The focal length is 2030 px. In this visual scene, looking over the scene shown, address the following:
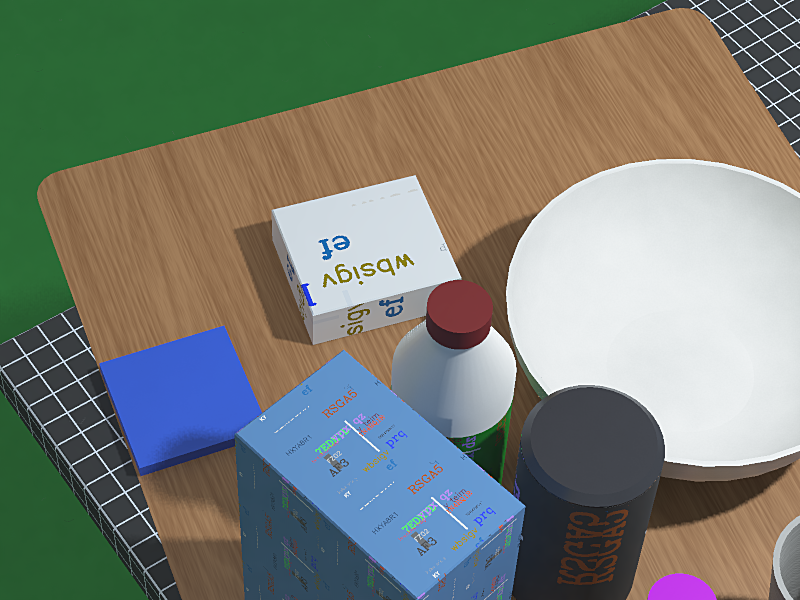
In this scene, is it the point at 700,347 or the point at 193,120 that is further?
the point at 193,120

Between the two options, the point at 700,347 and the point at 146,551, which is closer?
the point at 146,551

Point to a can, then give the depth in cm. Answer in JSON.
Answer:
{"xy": [585, 493], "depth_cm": 90.6}

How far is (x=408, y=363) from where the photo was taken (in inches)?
37.18

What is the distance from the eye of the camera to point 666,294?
3.675 ft

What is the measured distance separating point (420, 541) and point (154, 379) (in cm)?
28.1

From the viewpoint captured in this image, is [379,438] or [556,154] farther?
[556,154]

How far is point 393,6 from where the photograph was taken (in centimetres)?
248.5

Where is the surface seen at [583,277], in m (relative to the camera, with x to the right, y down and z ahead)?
(0.100, -0.012, 1.109)

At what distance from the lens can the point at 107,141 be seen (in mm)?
2341

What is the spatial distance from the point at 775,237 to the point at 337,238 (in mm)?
239

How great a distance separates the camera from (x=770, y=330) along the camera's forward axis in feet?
3.626

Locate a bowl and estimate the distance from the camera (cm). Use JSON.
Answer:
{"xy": [672, 307], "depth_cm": 111.7}

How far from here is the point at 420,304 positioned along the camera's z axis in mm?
1102

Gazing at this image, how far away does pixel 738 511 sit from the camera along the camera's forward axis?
1.045m

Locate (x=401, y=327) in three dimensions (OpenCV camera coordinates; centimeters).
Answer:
(0.1, 1.5, 110.8)

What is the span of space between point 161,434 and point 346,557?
0.230 m

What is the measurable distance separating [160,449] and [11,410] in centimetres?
110.7

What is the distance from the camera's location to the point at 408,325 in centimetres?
110.9
